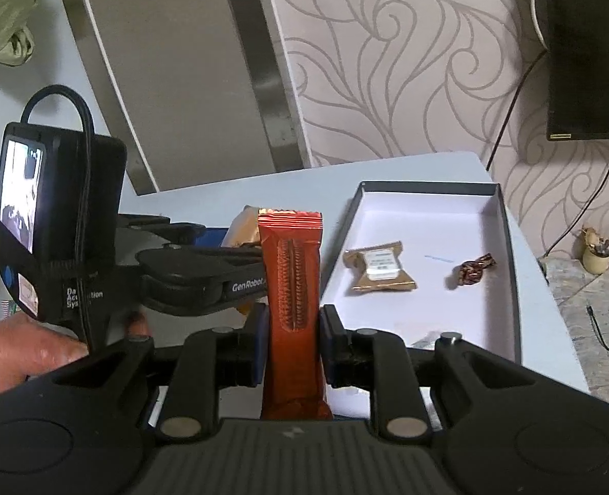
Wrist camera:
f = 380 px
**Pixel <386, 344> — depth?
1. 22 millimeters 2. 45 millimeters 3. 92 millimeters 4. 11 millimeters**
3.

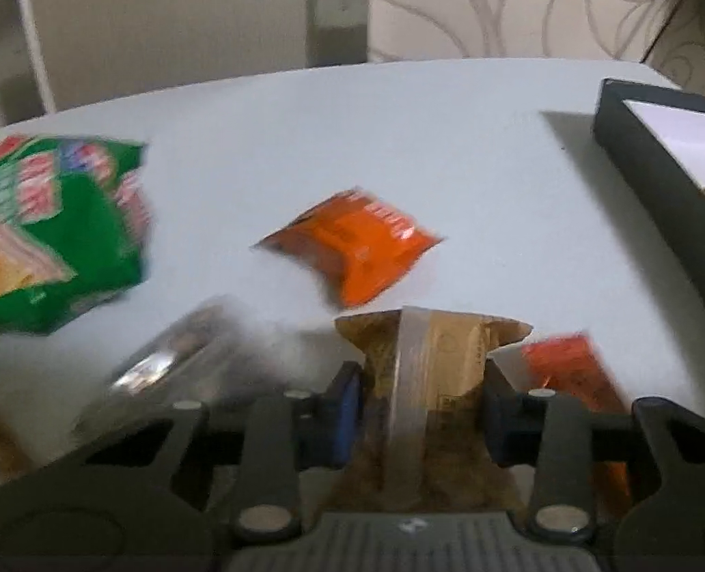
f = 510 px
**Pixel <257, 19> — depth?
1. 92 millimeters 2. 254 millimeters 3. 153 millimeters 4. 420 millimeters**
4.

